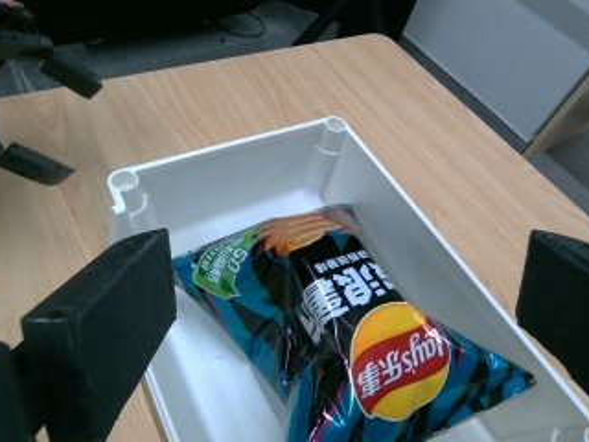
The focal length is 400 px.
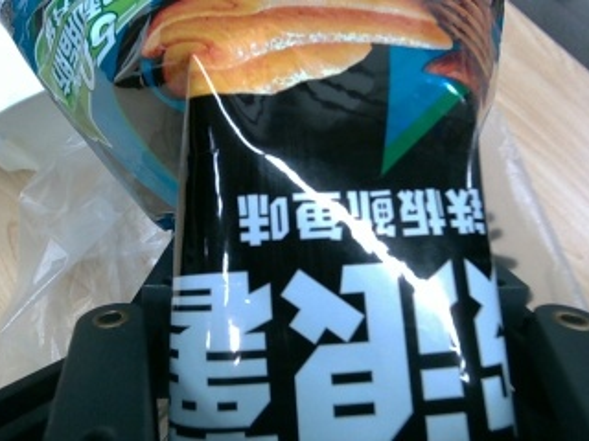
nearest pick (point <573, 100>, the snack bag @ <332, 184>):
The snack bag @ <332, 184>.
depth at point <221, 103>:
6.5 centimeters.
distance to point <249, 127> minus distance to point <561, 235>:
-23.8 centimeters.
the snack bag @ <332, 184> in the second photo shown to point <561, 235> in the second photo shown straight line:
30.6 centimeters.
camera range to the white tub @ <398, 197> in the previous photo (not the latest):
30.3 centimeters.
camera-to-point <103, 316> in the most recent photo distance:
7.3 centimeters.
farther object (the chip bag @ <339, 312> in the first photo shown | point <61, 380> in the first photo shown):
The chip bag @ <339, 312> in the first photo shown.
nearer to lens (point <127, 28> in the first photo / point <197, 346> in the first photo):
Point <197, 346> in the first photo.
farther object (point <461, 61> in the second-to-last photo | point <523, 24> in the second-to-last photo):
Point <461, 61> in the second-to-last photo.
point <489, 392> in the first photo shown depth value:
22.1 centimeters.
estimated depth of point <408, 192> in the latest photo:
6.6 centimeters.
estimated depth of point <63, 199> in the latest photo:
22.2 centimeters.
